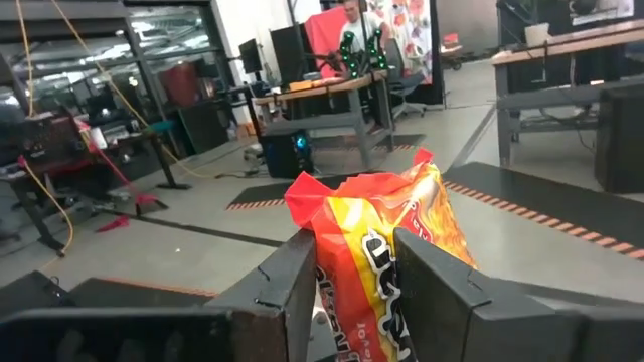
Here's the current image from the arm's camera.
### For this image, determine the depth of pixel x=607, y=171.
Depth: 72.1 inches.

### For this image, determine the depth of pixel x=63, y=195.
Depth: 126.0 inches.

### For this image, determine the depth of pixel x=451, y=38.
Depth: 183.3 inches.

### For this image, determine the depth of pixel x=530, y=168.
Depth: 92.8 inches.

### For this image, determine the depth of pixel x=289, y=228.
Depth: 91.5 inches.

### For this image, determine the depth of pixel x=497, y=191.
Depth: 85.5 inches.

